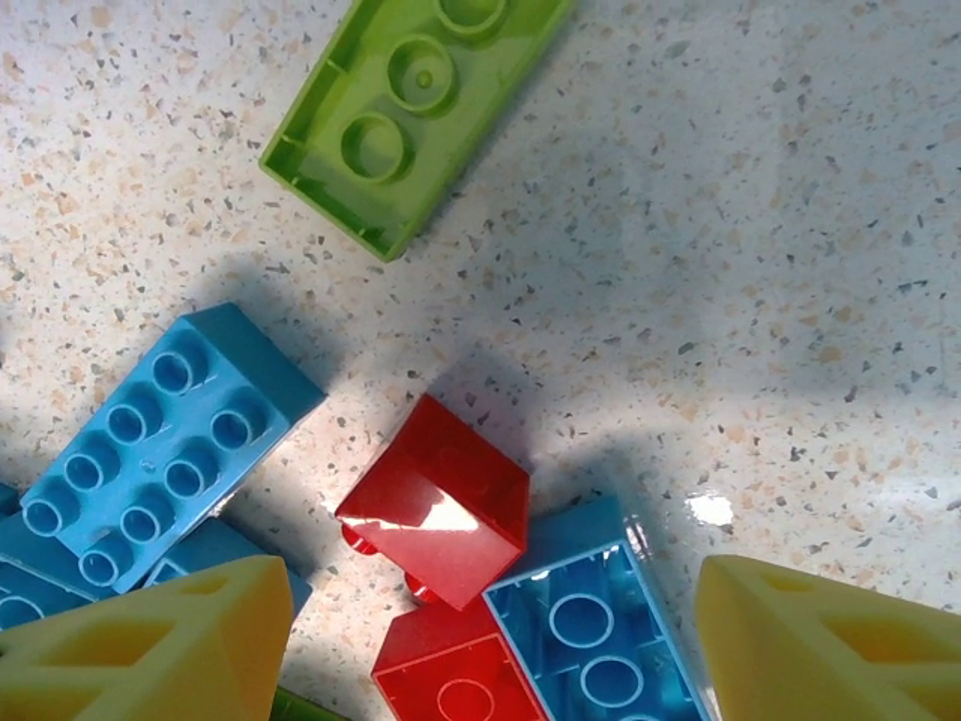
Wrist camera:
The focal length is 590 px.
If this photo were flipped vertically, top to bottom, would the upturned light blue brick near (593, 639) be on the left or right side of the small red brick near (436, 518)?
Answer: right
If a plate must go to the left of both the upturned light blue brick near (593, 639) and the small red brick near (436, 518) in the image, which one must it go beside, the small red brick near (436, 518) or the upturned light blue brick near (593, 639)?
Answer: the small red brick
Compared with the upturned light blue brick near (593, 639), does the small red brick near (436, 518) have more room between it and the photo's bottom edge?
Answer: yes
